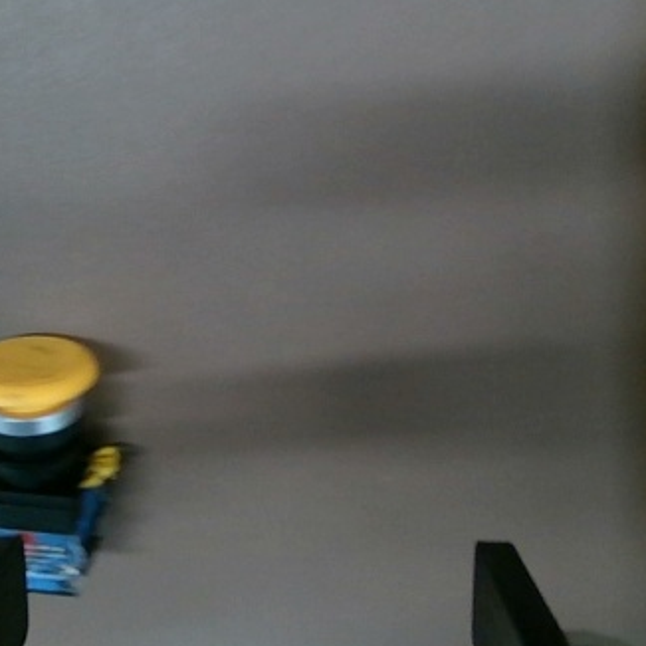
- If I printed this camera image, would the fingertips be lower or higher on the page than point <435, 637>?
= higher
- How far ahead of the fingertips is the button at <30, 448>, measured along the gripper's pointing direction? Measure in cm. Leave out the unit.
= 6.1
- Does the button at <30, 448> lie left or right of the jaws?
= left
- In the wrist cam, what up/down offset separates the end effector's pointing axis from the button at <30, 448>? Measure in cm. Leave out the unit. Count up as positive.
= +0.4
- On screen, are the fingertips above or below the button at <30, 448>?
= below
